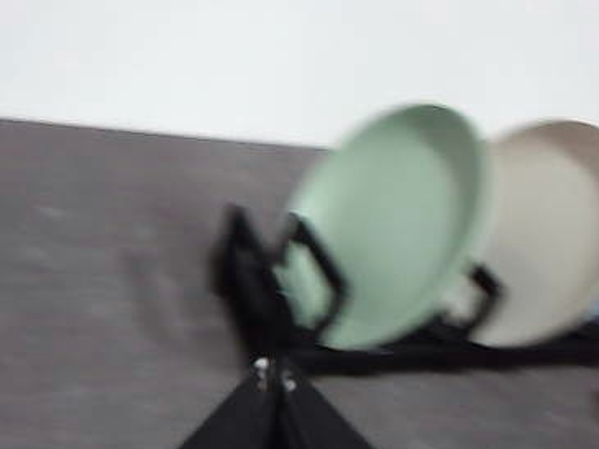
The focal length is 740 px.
pixel <407, 240> distance to camera: 22 inches.
pixel <17, 353> distance from viewpoint: 19 inches.
proximity winner pixel <376, 230> vs pixel <112, 104>: Pixel <376, 230>.
